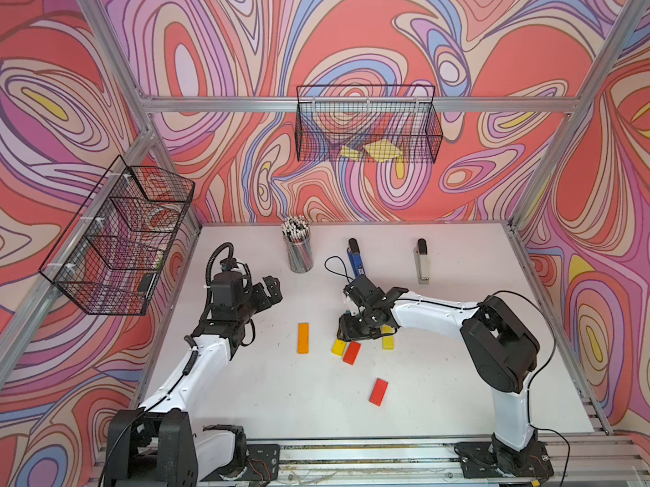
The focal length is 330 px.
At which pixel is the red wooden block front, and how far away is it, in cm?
(376, 397), 83.8 cm
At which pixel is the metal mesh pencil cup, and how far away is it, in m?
(296, 230), 0.956 m
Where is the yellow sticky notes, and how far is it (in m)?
(384, 151), 0.929 m
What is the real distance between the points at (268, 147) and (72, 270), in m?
0.612
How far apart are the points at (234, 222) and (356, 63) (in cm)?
70.6
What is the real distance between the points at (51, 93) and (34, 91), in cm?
4.1
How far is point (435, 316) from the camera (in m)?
0.592
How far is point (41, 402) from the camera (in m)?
0.624
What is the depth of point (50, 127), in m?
0.646
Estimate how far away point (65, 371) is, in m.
0.681
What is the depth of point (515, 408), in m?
0.570
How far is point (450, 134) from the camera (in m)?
1.017
